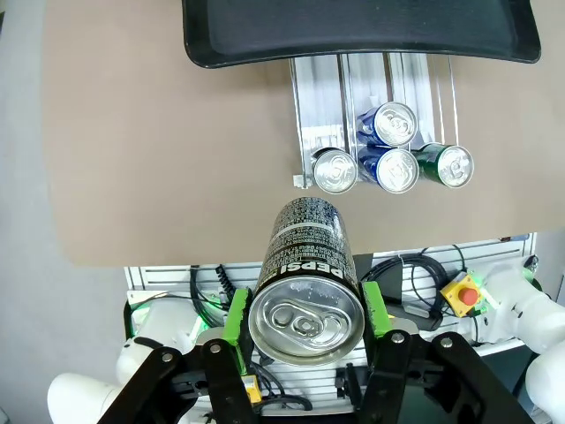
<question>Check if the spot at (x=493, y=341) is closer to camera than the spot at (x=537, y=296).</question>
<answer>no</answer>
<question>Check if the spot at (x=112, y=306) is closer to camera than the spot at (x=222, y=253).</question>
<answer>no</answer>
<question>Check if the spot at (x=171, y=59) is closer to camera than the spot at (x=317, y=388).</question>
<answer>yes</answer>
<question>Camera distance of the spot at (x=127, y=40)? I need it in inches.</question>
<answer>17.7</answer>
